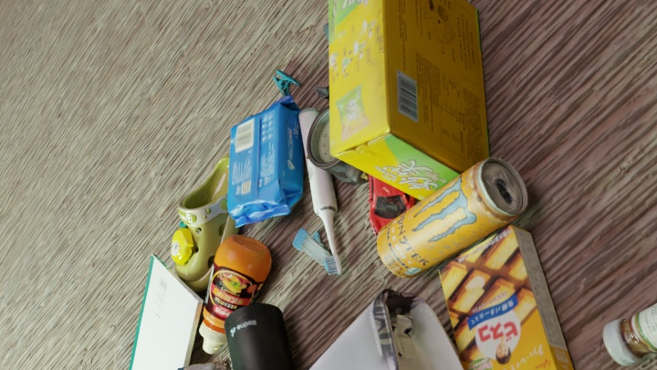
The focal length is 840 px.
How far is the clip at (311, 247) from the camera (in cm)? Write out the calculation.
Opposite edges: (293, 239), (337, 271)
Physical span parallel to the image plane ≈ 6.0 cm
Apparent span = sqrt((337 - 293)^2 + (271 - 239)^2) = 54 px
Distance = focal length * physical span / apparent span = 840 * 6.0 / 54 = 93.3 cm
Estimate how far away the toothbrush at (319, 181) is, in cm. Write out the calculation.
Opposite edges: (309, 107), (336, 274)
Physical span parallel to the image plane ≈ 19.1 cm
Apparent span = sqrt((336 - 309)^2 + (274 - 107)^2) = 169 px
Distance = focal length * physical span / apparent span = 840 * 19.1 / 169 = 94.9 cm
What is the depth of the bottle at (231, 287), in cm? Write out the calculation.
Opposite edges: (253, 238), (205, 352)
Physical span parallel to the image plane ≈ 14.8 cm
Apparent span = sqrt((253 - 205)^2 + (352 - 238)^2) = 124 px
Distance = focal length * physical span / apparent span = 840 * 14.8 / 124 = 100.3 cm
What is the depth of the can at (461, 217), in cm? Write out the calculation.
Opposite edges: (385, 265), (520, 175)
Physical span parallel to the image plane ≈ 14.7 cm
Apparent span = sqrt((520 - 385)^2 + (265 - 175)^2) = 162 px
Distance = focal length * physical span / apparent span = 840 * 14.7 / 162 = 76.2 cm
